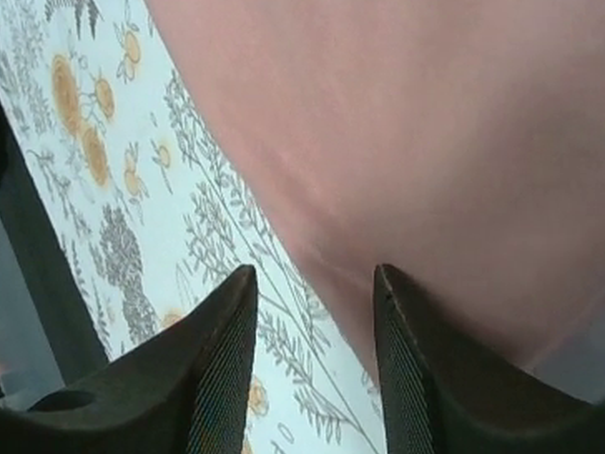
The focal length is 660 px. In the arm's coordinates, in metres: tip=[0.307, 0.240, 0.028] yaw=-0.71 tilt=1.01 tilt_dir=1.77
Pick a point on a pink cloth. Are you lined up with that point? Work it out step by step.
Pink cloth: at (499, 39)
Going straight down, the gripper lands at: (355, 265)
Gap right in the picture ≈ 0.037 m
Gap up in the picture ≈ 0.055 m
Picture right, in the arm's axes = (cos(yaw), sin(yaw)) = (cos(-0.71), sin(-0.71)) = (0.758, -0.652)
Picture up, in the arm's axes = (-sin(yaw), cos(yaw)) = (0.652, 0.758)
Move = gap right · picture right + gap up · picture up = 0.037 · (0.758, -0.652) + 0.055 · (0.652, 0.758) = (0.064, 0.018) m
New position = tip + move = (0.307, 0.240) + (0.064, 0.018) = (0.371, 0.258) m
Length of the move = √(0.064² + 0.018²) = 0.066 m
Lined up (within 0.02 m)? 0.066 ≥ 0.02, so no
